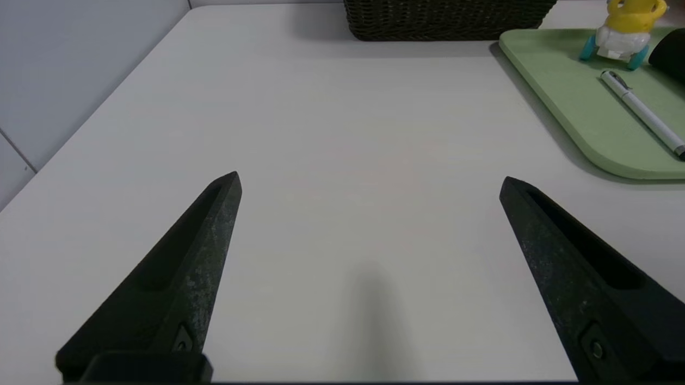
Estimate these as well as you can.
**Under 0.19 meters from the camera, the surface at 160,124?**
nope

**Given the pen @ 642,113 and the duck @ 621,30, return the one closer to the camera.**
the pen

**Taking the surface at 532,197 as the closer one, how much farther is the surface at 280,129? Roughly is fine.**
around 0.20 meters

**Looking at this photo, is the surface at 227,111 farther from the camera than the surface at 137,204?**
yep

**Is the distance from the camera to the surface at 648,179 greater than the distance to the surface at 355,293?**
yep

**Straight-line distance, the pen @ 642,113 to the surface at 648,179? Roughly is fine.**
around 0.08 meters

